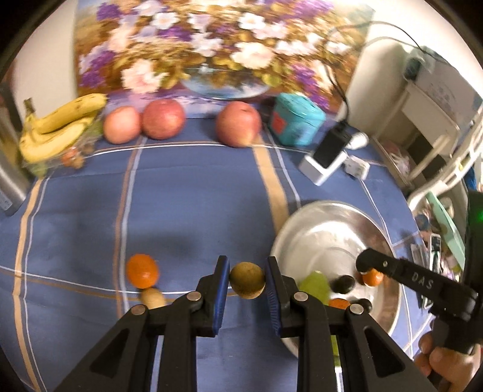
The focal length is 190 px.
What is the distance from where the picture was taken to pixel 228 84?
0.931 ft

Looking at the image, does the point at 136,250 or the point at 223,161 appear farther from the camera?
the point at 223,161

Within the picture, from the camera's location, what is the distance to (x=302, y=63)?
0.867 ft

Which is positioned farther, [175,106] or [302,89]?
[302,89]

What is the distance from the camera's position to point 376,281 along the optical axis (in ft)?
0.660

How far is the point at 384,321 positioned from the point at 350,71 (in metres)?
0.491

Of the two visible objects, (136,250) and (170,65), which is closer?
(136,250)

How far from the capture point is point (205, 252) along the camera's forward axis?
0.202 meters

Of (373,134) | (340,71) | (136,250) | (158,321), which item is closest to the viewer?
(158,321)

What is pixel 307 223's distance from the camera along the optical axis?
23.5 cm

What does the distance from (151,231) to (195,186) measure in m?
0.085

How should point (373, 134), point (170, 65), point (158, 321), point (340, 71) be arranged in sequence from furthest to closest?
point (373, 134)
point (340, 71)
point (170, 65)
point (158, 321)

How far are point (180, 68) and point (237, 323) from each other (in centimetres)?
39.1

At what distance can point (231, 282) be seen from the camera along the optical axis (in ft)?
0.385

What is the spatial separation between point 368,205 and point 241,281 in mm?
322

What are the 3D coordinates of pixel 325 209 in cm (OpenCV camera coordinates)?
(11.4, -0.4, 24.1)

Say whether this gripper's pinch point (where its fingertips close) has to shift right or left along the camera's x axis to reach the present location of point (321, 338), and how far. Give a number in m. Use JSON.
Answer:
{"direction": "right", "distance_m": 0.027}

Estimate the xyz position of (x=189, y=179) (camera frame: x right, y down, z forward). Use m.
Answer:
(-0.076, -0.045, 0.247)

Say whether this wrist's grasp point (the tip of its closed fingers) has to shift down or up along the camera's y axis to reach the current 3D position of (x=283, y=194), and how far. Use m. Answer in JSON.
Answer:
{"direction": "up", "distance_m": 0.059}

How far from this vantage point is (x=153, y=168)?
244 mm

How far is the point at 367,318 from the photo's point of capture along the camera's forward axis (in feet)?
0.175

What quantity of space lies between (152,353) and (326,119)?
19.38 inches

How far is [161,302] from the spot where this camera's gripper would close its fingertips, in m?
0.100

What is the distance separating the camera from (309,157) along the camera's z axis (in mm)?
291

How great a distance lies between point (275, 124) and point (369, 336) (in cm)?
35.9

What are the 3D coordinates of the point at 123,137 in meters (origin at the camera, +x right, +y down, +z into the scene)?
(-0.201, -0.124, 0.243)

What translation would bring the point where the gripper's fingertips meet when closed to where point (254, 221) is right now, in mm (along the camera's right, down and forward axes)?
(13, -22, 103)
